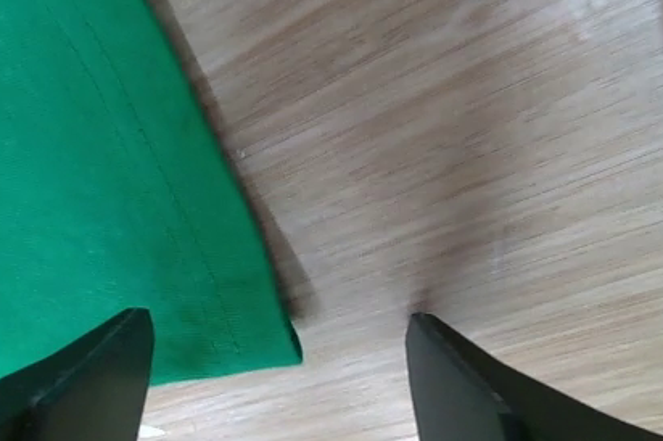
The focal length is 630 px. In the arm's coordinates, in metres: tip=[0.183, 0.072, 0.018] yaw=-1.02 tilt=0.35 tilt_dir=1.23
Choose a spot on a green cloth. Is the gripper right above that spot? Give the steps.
Green cloth: at (0, 174)
Going straight down, the gripper lands at: (280, 311)
Gap right in the image ≈ -0.068 m
Gap up in the image ≈ 0.029 m
Image right, in the arm's axes = (cos(yaw), sin(yaw)) = (cos(-1.02), sin(-1.02)) = (0.523, -0.852)
Image up, in the arm's axes = (-sin(yaw), cos(yaw)) = (0.852, 0.523)
Move = gap right * image right + gap up * image up = -0.068 * (0.523, -0.852) + 0.029 * (0.852, 0.523) = (-0.011, 0.073) m
New position = tip + move = (0.183, 0.072) + (-0.011, 0.073) = (0.172, 0.145) m
Length of the move = sqrt((-0.011)^2 + 0.073^2) = 0.074 m
Lined up (within 0.02 m)? 0.074 >= 0.02, so no
